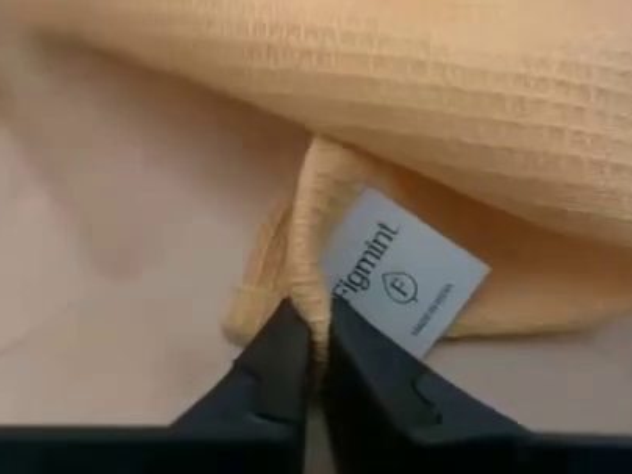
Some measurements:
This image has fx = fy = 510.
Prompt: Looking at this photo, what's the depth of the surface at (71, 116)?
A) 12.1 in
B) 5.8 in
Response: B

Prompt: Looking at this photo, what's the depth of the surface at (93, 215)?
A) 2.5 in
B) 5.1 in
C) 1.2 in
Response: B

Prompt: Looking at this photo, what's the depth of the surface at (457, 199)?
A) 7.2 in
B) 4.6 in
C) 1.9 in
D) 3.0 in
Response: B

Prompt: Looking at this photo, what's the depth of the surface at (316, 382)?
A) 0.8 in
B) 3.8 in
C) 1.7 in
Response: B

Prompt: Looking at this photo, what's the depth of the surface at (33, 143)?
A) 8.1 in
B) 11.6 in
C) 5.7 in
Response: C

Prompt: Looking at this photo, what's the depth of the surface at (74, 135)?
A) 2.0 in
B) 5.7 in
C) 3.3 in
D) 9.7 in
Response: B

